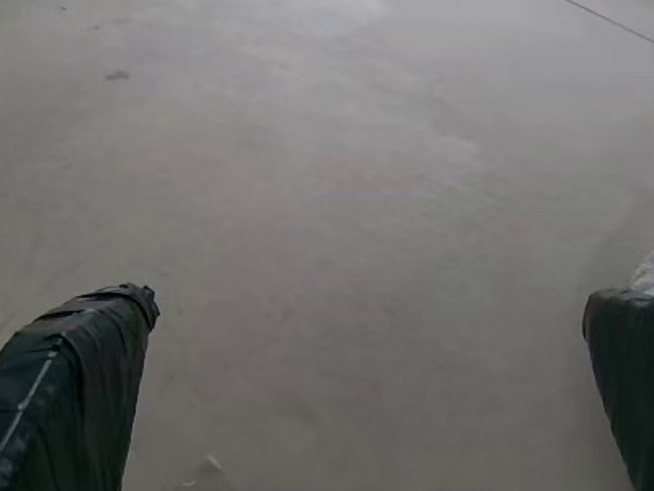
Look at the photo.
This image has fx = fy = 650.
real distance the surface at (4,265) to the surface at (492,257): 141 millimeters.
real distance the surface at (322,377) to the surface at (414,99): 133 millimeters.
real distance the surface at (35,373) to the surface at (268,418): 89 millimeters.
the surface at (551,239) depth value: 210 millimeters.
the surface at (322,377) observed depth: 160 millimeters.
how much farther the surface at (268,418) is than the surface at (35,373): 83 millimeters.
